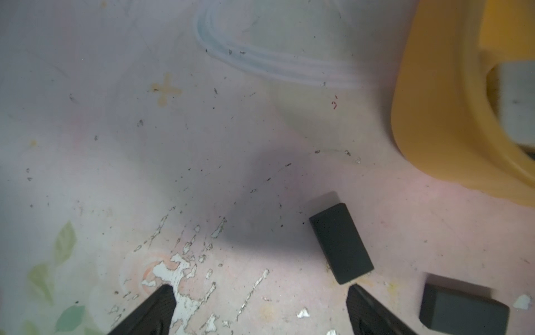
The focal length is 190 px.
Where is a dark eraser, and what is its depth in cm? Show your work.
Location: (337, 234)
Edges: (323, 251), (359, 235)
Span in the image = sqrt((359 - 323)^2 + (251 - 235)^2) = 39 px
Physical span: about 2.5 cm
Distance = focal length * physical span / span in the image = 190 * 2.5 / 39 = 12.2 cm
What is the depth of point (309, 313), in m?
0.131
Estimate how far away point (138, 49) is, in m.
0.144
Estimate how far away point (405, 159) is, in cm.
13.0
